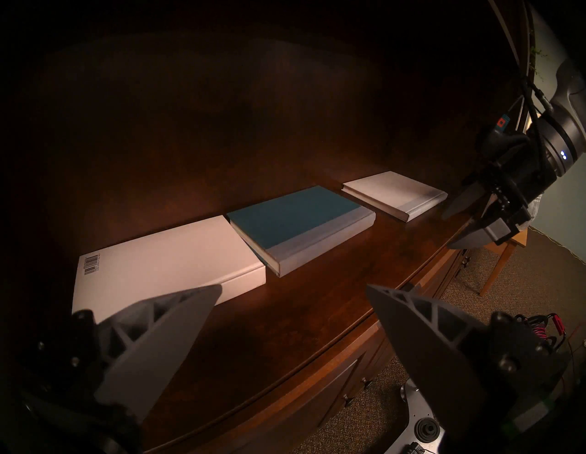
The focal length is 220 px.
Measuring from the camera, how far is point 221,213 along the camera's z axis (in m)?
0.407

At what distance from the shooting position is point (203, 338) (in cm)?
23.5

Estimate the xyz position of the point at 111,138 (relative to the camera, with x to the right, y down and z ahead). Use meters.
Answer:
(-0.233, -0.115, 0.248)

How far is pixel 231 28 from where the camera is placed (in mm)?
266

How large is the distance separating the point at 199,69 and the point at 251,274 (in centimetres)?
28.9

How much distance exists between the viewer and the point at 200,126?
1.029ft

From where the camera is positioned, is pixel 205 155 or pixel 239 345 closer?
pixel 239 345

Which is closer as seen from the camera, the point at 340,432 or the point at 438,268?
the point at 438,268

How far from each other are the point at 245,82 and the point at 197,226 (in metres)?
0.242

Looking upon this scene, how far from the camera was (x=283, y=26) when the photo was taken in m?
0.304

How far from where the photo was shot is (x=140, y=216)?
32.0 centimetres

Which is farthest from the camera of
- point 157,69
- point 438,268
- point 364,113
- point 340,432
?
point 340,432

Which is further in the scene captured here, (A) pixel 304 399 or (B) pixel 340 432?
(B) pixel 340 432

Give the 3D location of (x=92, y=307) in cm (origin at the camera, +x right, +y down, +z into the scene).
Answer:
(-22.8, 9.1, 21.3)

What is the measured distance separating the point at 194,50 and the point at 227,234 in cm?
26.5

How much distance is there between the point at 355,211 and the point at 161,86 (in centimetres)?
37.8

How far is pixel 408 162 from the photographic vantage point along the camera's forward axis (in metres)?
0.656

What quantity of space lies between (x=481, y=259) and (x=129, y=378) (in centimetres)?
219.7

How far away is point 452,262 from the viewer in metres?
0.517

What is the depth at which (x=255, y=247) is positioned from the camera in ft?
1.098

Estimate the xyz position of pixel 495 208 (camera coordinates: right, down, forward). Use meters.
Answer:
(0.255, -0.024, 0.243)

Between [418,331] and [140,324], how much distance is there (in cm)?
9.6

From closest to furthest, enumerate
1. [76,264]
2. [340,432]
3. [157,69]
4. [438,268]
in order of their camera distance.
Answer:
[157,69] < [76,264] < [438,268] < [340,432]
